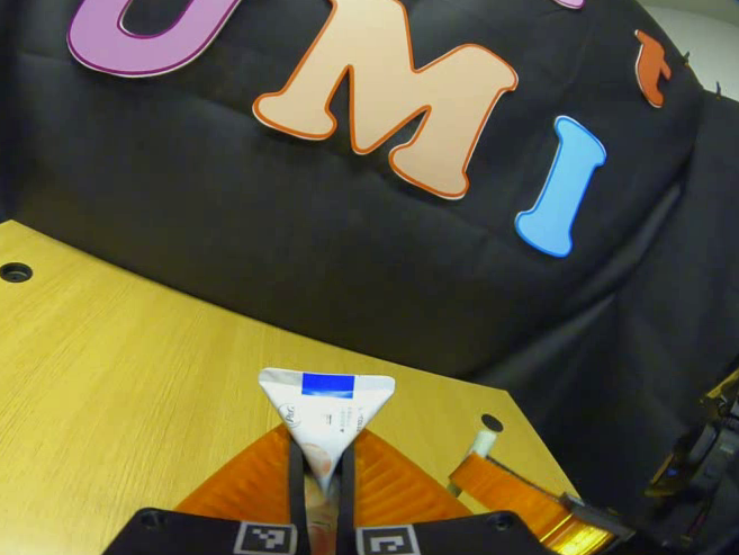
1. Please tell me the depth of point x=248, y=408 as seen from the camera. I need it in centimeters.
37.4 cm from the camera.
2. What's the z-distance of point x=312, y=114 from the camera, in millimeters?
462 mm, roughly.
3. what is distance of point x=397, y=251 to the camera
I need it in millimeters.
594 mm.
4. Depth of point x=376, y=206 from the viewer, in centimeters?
Approximately 55.2 cm.
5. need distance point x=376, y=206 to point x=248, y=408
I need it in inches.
I get 14.9 in.
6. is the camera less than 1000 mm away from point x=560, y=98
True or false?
True.
